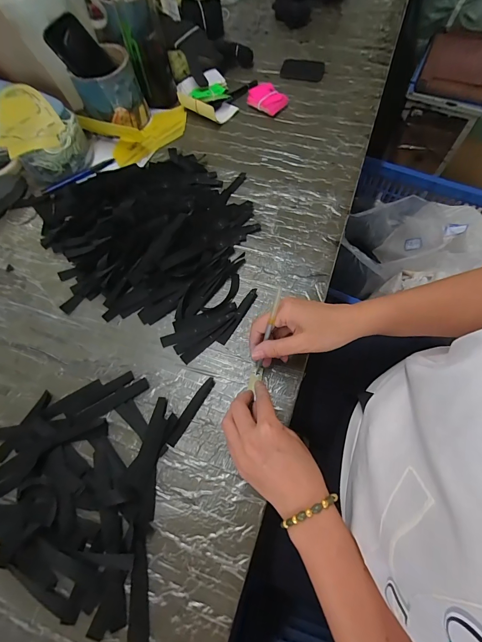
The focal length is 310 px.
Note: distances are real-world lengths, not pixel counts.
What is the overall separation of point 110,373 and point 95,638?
0.26 meters

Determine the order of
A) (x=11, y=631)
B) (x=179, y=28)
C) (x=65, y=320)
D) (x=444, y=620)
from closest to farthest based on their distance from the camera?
(x=444, y=620) → (x=11, y=631) → (x=65, y=320) → (x=179, y=28)

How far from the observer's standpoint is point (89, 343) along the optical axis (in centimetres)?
42.2

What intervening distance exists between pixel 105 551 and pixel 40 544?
0.226 ft

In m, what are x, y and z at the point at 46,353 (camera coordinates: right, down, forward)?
(-0.267, 0.045, 0.420)

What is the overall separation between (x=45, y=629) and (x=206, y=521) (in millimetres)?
177

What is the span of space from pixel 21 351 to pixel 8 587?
10.41 inches

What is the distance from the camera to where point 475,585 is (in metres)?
0.15

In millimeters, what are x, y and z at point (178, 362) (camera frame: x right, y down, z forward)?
(-82, 54, 404)

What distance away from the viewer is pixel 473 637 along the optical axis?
14.2 centimetres

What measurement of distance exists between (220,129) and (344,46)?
14.50 inches

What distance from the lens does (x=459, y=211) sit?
0.66 metres

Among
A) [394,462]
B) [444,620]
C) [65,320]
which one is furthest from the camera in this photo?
[65,320]

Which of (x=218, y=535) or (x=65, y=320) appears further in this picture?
(x=65, y=320)

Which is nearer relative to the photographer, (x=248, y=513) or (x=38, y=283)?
(x=248, y=513)

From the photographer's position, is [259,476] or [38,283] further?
[38,283]

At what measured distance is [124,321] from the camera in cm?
43.2

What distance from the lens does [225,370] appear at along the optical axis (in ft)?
1.30

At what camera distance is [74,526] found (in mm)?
329

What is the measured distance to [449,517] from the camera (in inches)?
6.99

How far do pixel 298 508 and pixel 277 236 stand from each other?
0.36 m

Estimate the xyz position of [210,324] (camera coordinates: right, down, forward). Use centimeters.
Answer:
(-4.2, 0.4, 42.0)

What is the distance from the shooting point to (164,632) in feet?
0.96
